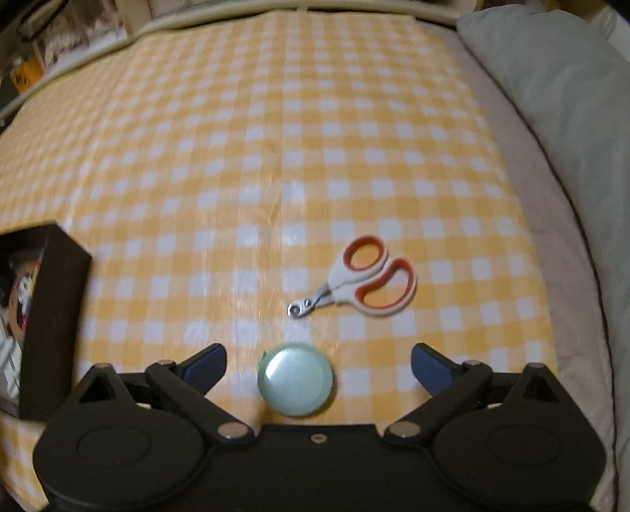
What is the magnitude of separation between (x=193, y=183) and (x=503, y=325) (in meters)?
0.309

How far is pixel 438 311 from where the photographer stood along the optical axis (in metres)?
0.212

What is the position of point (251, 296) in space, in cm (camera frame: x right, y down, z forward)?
(-5.3, 1.8, 21.8)

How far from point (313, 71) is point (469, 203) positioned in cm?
24.9

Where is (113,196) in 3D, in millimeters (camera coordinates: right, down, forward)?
(-231, -84, 256)

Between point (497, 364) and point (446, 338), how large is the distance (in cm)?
5.1

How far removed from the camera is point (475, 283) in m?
0.220

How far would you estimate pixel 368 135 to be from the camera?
27.2cm

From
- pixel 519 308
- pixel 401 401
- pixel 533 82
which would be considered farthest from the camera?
pixel 533 82

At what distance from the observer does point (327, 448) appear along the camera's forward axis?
0.170 ft

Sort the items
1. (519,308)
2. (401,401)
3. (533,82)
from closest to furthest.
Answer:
(401,401), (519,308), (533,82)

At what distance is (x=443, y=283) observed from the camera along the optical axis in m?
0.220

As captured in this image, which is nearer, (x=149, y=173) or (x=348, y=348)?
(x=348, y=348)

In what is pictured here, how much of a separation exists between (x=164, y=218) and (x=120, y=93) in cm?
28.3

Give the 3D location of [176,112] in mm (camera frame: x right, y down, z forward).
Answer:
(-181, -201, 293)

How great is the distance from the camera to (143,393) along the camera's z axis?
0.078m

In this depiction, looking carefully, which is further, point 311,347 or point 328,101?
point 328,101

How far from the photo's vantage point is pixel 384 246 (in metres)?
0.227

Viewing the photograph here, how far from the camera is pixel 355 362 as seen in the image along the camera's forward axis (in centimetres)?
19.9

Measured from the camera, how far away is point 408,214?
24.2 cm

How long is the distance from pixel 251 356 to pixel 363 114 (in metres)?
0.265

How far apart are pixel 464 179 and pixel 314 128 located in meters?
0.160

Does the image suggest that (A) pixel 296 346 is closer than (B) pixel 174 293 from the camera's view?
Yes
